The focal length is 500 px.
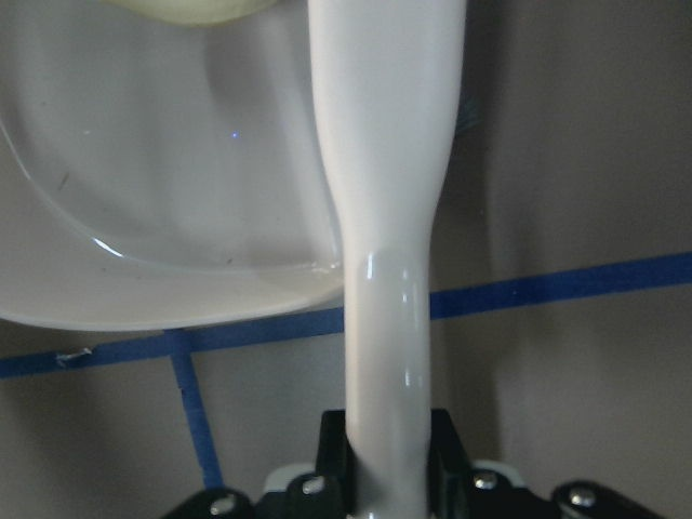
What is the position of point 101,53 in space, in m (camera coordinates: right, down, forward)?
(-0.095, -0.081, 0.194)

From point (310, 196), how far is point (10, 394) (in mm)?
187

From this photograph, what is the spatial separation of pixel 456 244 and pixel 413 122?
6.0 centimetres

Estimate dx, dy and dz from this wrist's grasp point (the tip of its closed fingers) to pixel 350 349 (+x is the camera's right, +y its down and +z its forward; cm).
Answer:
(-1.1, -3.4, -2.3)

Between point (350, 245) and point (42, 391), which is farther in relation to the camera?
point (42, 391)

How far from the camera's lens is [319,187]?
181 mm

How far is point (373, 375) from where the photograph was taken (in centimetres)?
13.2

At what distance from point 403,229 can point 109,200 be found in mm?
132

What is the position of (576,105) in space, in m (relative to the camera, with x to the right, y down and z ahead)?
(0.073, -0.050, 0.160)

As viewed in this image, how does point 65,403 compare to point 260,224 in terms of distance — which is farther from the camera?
point 65,403

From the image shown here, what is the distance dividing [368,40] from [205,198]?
0.312 ft

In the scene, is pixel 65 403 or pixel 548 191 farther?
pixel 65 403

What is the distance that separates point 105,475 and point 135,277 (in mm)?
107

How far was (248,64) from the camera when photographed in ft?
0.59

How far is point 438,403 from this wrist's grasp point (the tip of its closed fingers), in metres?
0.04

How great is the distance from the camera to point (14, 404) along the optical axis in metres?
0.24

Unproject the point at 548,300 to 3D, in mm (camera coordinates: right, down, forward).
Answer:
(69, 13, 172)

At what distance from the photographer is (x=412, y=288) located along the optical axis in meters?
0.13

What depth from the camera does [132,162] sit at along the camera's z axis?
0.652 feet

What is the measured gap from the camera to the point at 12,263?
0.19m

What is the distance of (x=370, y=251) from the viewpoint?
0.13m

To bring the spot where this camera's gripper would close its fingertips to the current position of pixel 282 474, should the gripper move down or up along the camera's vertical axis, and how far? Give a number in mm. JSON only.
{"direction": "down", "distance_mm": 32}

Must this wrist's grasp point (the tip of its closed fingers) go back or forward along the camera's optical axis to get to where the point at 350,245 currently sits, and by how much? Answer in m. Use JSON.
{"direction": "back", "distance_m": 0.022}

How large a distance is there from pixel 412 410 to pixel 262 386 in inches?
3.64

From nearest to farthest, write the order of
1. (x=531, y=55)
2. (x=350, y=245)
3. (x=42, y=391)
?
(x=350, y=245) → (x=531, y=55) → (x=42, y=391)

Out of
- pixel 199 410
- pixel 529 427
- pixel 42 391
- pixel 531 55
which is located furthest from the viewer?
pixel 42 391

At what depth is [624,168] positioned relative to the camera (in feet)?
0.52
